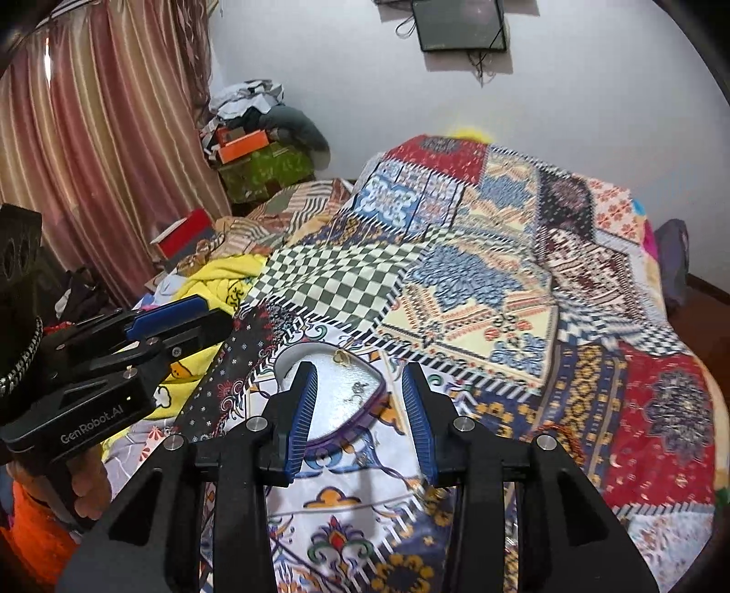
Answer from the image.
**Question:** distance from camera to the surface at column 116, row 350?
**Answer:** Around 12.6 centimeters.

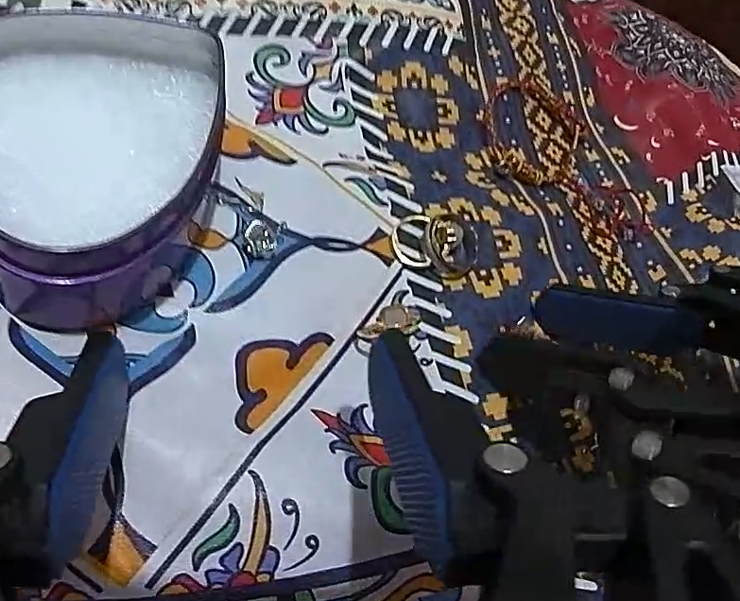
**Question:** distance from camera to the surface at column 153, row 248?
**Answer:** Around 13.3 centimeters.

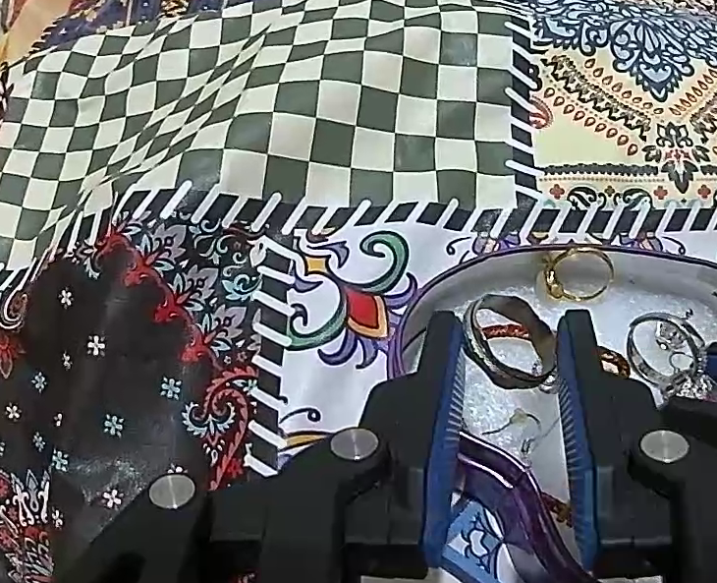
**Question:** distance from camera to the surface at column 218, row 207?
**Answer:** Around 18.9 centimeters.

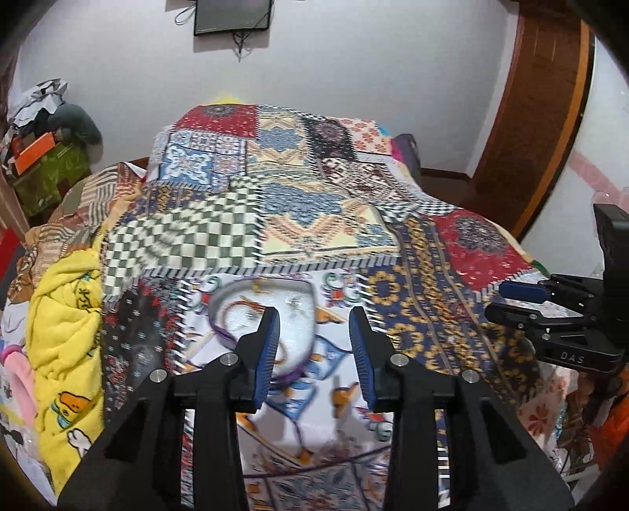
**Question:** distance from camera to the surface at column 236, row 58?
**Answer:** Around 95.0 centimeters.

